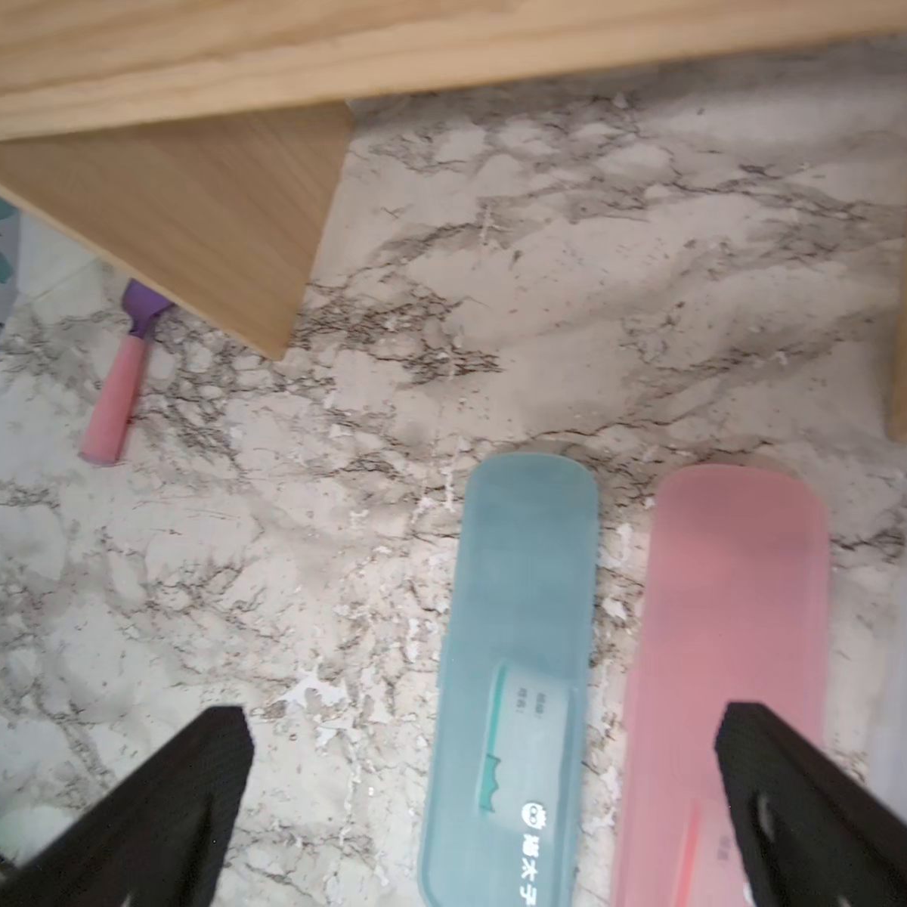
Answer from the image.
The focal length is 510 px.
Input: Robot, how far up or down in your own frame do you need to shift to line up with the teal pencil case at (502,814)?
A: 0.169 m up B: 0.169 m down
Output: B
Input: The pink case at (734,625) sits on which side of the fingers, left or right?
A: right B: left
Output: A
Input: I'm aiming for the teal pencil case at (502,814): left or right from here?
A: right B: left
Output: A
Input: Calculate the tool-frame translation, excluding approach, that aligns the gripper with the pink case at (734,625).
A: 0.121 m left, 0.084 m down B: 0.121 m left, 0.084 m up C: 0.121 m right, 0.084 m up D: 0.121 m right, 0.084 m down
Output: D
